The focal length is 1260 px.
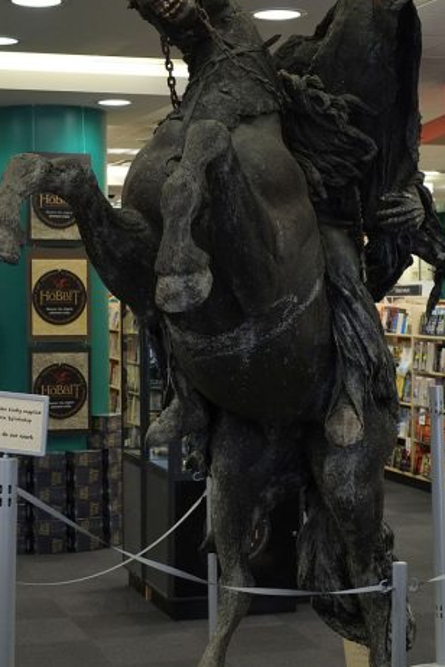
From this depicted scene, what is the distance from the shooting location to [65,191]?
3058mm

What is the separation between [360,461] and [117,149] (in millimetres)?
10407

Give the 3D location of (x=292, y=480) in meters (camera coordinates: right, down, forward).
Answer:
(0.21, 0.43, 3.69)

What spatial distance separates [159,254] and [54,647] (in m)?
4.01

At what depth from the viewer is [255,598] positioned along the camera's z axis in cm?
682

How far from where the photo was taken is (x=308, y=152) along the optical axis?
351 centimetres

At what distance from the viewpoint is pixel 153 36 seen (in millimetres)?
6779

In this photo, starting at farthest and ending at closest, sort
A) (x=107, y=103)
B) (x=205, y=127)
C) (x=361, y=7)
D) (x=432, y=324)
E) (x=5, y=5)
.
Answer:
(x=432, y=324) > (x=107, y=103) > (x=5, y=5) > (x=361, y=7) > (x=205, y=127)

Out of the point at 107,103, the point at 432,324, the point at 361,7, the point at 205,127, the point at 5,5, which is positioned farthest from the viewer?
the point at 432,324

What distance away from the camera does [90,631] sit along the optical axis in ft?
21.6

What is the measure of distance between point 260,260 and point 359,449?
0.75 m

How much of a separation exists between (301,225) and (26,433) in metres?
1.20

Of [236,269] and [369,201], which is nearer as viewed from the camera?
[236,269]

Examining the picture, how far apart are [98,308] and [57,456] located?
1.15 m

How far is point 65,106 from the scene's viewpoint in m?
8.81

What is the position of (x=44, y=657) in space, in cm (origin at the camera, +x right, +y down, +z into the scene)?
(-86, 156, 608)

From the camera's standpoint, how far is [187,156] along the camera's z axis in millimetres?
2863

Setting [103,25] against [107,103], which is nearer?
[103,25]

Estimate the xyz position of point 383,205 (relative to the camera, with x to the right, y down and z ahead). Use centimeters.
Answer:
(47, -37, 369)

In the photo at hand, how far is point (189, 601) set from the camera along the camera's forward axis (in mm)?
6749

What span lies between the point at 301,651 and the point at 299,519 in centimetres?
97

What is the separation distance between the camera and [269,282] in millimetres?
3144
